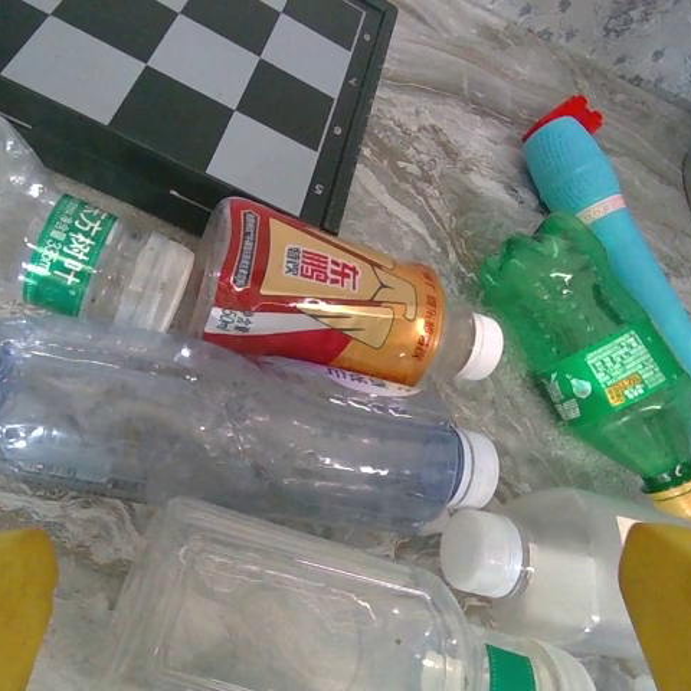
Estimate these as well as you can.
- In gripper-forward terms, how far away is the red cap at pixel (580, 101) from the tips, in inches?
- 14.9 in.
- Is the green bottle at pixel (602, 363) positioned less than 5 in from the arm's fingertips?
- No.
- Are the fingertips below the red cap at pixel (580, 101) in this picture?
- Yes.
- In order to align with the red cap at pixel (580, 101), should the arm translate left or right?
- Right.
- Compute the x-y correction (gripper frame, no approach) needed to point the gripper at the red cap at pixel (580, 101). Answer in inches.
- 7.1 in to the right and 2.2 in up.
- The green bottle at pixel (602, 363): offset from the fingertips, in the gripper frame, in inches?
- 4.9 in to the right, 1.9 in down and 6.5 in forward.
